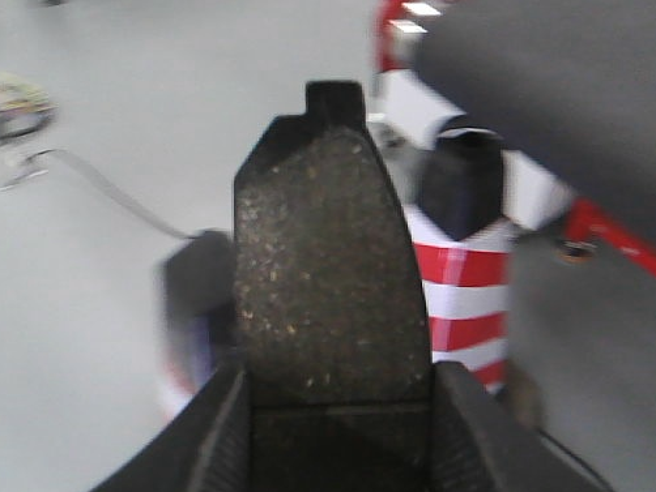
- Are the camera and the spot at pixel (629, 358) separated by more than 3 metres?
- No.
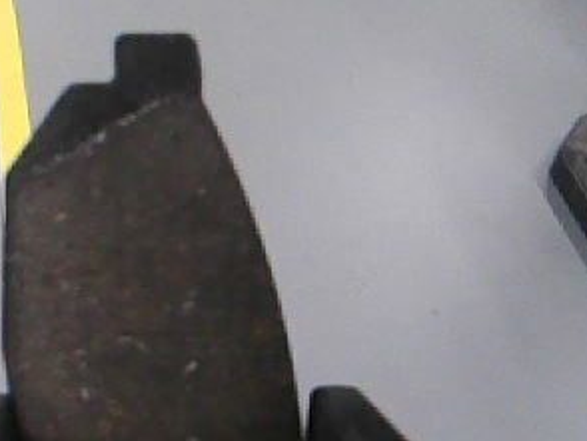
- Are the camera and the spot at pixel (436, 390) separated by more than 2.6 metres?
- No.
